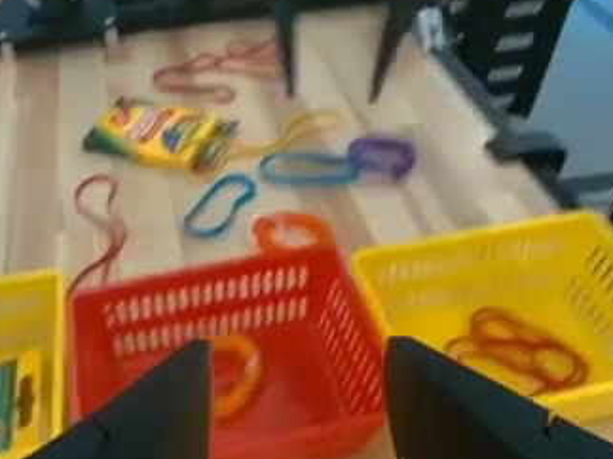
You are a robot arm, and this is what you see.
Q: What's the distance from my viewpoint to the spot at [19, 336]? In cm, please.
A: 34.1
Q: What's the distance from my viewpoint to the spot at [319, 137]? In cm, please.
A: 52.7
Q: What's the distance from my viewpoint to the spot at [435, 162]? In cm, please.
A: 50.6
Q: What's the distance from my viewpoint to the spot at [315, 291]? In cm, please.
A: 36.3
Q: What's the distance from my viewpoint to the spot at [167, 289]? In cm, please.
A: 33.6
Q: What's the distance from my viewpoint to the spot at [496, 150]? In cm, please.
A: 51.3
